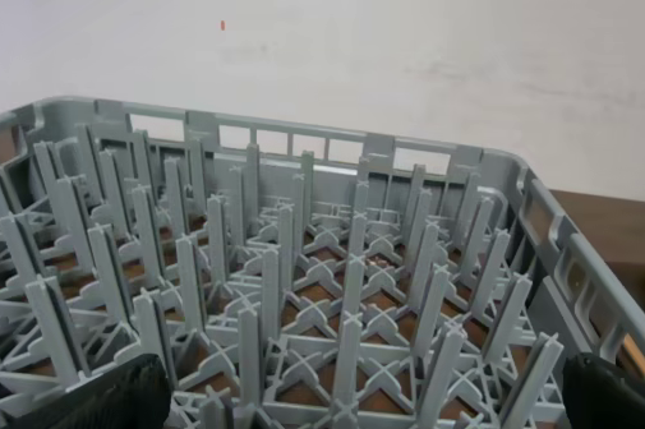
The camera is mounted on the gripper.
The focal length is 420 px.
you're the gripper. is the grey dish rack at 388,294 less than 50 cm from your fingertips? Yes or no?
Yes
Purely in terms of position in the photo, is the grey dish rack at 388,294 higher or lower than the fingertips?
Higher
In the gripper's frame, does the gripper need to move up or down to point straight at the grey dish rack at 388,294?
Down
